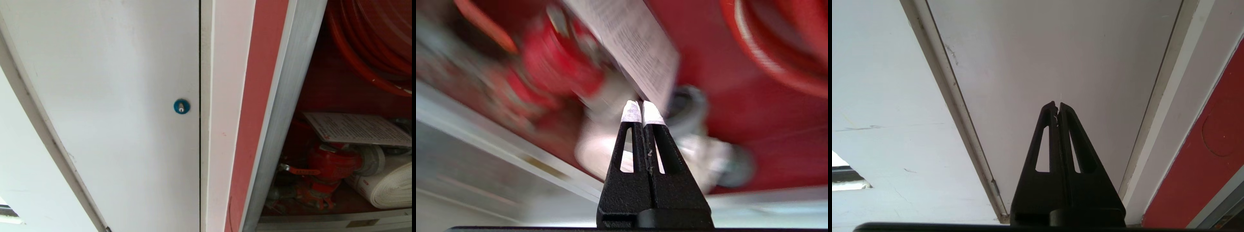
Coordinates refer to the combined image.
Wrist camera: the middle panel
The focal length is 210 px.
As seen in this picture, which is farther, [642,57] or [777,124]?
[777,124]

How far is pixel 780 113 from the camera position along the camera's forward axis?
16.36 inches

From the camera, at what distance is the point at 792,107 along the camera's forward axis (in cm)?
39.6

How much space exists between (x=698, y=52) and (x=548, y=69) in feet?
0.79

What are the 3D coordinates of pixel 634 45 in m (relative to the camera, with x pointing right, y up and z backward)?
(0.012, 0.073, -0.213)

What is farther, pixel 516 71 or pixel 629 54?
pixel 516 71

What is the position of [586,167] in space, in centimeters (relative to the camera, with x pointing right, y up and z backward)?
(-8.0, -10.8, -44.8)

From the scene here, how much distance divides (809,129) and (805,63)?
30.2 cm

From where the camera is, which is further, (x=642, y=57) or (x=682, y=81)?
(x=682, y=81)

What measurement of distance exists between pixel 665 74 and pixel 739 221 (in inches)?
13.33

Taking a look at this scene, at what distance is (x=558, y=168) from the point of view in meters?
0.42

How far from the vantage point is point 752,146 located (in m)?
0.48

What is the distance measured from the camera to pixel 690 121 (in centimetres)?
32.6

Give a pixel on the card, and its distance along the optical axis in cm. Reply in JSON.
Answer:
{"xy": [634, 45], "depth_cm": 21.4}

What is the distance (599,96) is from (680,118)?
0.14 m

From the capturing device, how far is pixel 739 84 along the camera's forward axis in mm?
382

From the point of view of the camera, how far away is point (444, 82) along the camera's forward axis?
0.34 metres

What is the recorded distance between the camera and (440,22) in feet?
0.97
